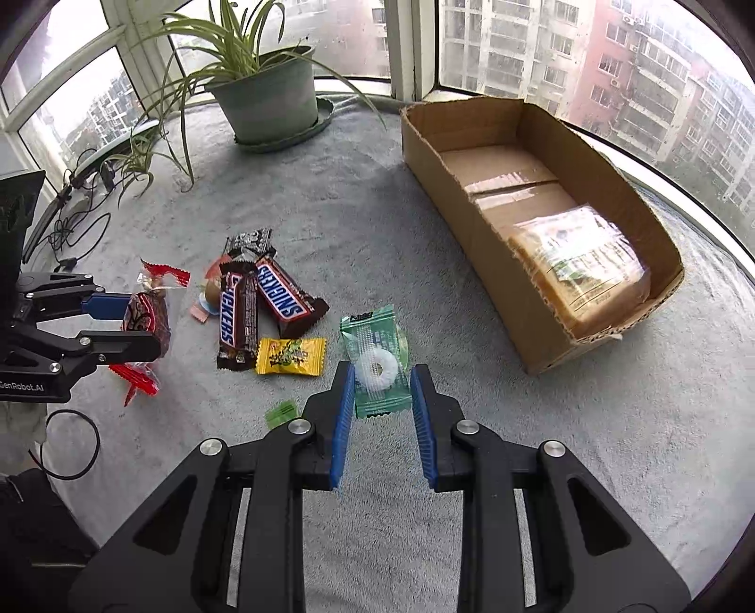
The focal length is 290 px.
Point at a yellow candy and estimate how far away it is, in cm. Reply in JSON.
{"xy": [290, 355], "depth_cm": 18.6}
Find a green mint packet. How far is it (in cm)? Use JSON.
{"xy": [377, 365], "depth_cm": 12.2}
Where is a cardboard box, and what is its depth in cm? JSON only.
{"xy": [477, 245], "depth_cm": 18.8}
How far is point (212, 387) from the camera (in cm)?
18.5
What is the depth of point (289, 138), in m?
0.312
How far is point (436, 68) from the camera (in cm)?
31.7
